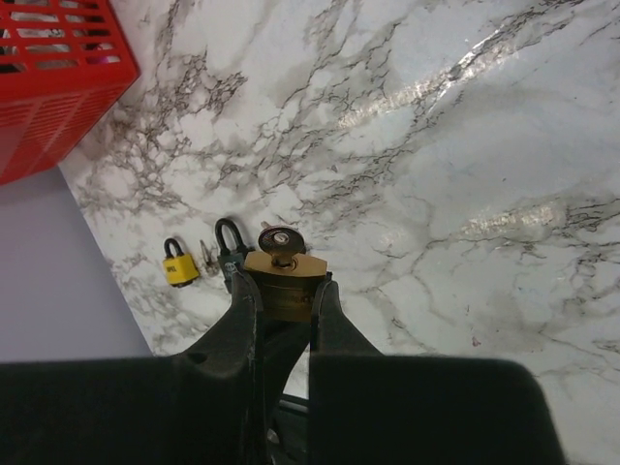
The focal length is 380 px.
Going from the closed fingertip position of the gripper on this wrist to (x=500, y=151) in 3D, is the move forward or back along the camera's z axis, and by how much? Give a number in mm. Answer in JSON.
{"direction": "forward", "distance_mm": 92}

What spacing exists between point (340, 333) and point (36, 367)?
0.210ft

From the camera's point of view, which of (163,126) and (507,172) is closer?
(507,172)

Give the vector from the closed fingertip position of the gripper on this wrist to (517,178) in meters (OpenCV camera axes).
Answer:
(0.137, -0.055, 0.091)

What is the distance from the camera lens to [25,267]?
26.72 inches

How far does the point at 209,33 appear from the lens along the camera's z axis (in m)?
0.351

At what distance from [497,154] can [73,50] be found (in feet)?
1.326

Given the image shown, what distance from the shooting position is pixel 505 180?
0.805 ft

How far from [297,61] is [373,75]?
7.0 cm

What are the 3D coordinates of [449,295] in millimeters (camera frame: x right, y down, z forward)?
(110, 49, 304)

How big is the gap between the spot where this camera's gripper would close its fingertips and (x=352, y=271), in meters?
0.215

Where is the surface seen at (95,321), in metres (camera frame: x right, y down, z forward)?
(-0.433, 0.172, 0.751)

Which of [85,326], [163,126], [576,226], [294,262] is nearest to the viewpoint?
[294,262]

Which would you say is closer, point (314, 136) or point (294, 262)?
point (294, 262)

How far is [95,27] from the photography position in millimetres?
398

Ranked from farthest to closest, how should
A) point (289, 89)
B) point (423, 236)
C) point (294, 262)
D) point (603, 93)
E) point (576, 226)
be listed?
point (289, 89) > point (423, 236) > point (576, 226) > point (603, 93) > point (294, 262)

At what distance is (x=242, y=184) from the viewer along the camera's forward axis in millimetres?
405

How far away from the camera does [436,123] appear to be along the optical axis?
10.16 inches

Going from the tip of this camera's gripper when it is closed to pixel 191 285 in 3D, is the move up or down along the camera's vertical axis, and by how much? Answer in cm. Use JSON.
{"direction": "down", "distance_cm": 5.6}

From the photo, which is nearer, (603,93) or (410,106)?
(603,93)

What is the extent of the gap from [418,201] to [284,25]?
0.574 ft

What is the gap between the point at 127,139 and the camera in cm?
51.7

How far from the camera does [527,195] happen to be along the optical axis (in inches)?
9.48

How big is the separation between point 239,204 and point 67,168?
0.460m

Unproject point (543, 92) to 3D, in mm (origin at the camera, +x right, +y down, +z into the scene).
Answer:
(132, -81, 214)

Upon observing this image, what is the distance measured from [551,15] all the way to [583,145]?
0.072m

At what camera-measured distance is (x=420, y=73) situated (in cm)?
25.2
